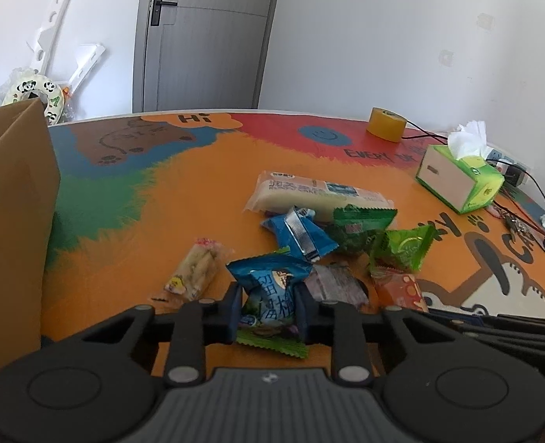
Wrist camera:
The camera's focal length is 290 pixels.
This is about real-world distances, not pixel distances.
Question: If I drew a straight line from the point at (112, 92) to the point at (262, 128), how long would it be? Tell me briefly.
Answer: Estimated: 154.2 centimeters.

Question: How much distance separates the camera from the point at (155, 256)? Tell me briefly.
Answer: Roughly 19.5 centimeters.

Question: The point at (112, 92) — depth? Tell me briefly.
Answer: Roughly 146.8 centimeters.

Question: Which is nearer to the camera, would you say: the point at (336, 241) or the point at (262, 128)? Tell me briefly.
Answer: Closer: the point at (336, 241)

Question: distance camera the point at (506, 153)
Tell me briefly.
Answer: Around 57.8 centimeters.

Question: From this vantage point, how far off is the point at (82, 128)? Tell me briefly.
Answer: Its depth is about 36.5 centimeters.

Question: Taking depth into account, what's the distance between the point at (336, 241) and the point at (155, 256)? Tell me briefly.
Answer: About 13.1 centimeters.

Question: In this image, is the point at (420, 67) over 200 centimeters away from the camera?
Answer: no

